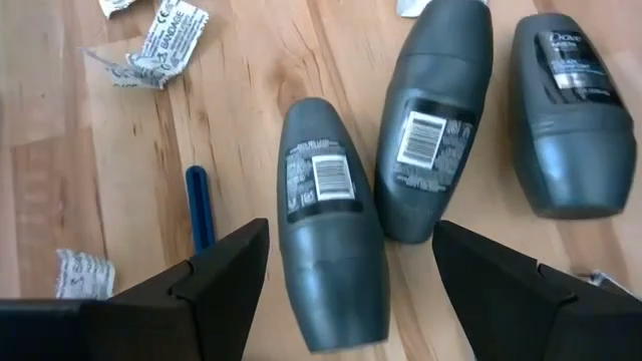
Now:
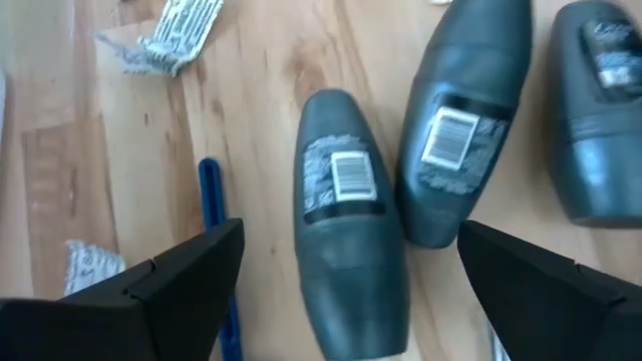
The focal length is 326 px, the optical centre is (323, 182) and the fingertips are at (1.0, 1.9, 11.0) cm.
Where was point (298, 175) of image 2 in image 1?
[281, 179]
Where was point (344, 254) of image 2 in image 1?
[326, 250]
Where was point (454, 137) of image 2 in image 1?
[426, 139]
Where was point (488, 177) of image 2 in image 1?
[459, 175]
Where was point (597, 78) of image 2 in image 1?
[553, 83]
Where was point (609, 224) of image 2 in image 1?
[571, 214]
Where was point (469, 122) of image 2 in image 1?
[438, 125]
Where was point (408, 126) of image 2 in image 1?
[384, 130]
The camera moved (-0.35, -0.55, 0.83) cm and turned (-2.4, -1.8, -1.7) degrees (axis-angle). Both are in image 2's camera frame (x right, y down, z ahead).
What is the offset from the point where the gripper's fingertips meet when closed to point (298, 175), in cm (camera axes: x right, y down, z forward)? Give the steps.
Match in image 1: (281, 179)
Lens distortion: small
Without the rotation = (281, 179) rotated by (2.4, 1.8, 1.7) degrees = (292, 164)
Parallax in y = 164 − 175 = -11 px
Pixels from centre = 164 − 182 = -18 px
Depth = (focal length × move down − pixels from centre × move ahead) ÷ parallax = (326 × (-0.55) − (-18) × 0.83) ÷ (-11) = (-179.3 − (-14.94)) ÷ (-11) = -164.36 ÷ (-11) = 14.9 cm
Right of the camera = (x − centre x) × depth ÷ focal length = (298 − 323) × 14.9 ÷ 326 = -1.1 cm
Down from the camera = (y − centre y) × depth ÷ focal length = (175 − 182) × 14.9 ÷ 326 = -0.3 cm
Offset = (right, down, depth) − fingertips = (-1.1, -0.3, 14.9) − (1.0, 1.9, 11.0) = (-2.1, -2.2, 3.9) cm
Between the fingers? no
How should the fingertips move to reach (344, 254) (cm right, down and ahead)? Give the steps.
Match in image 1: (326, 250)
Lens distortion: small
Without the rotation = (326, 250) rotated by (2.4, 1.8, 1.7) degrees = (334, 236)
Parallax in y = 236 − 254 = -18 px
Pixels from centre = 236 − 182 = 54 px
Depth = (focal length × move down − pixels from centre × move ahead) ÷ parallax = (326 × (-0.55) − 54 × 0.83) ÷ (-18) = (-179.3 − 44.82) ÷ (-18) = -224.12 ÷ (-18) = 12.5 cm
Right of the camera = (x − centre x) × depth ÷ focal length = (344 − 323) × 12.5 ÷ 326 = 0.8 cm
Down from the camera = (y − centre y) × depth ÷ focal length = (254 − 182) × 12.5 ÷ 326 = 2.8 cm
Offset = (right, down, depth) − fingertips = (0.8, 2.8, 12.5) − (1.0, 1.9, 11.0) = (-0.2, 0.9, 1.5) cm
Between the fingers? maybe
